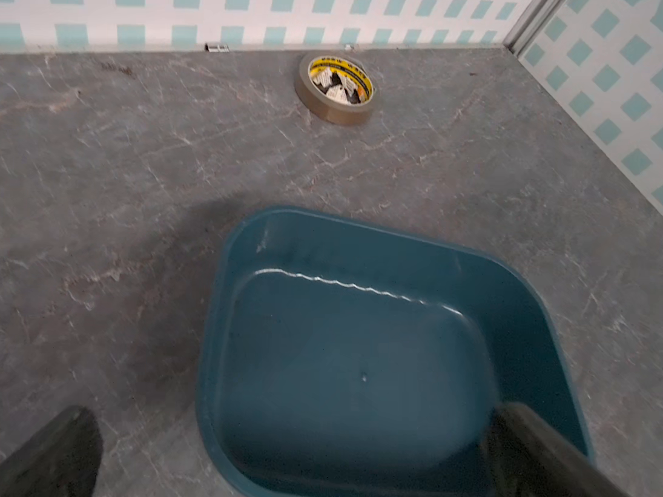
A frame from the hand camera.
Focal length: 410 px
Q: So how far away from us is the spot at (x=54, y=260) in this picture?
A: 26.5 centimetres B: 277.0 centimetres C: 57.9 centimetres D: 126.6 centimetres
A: A
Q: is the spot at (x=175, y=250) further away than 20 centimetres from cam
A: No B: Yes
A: B
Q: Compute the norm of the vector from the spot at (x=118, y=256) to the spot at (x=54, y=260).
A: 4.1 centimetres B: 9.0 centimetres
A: A
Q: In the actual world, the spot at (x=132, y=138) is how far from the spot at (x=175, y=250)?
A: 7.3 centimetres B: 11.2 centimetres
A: B
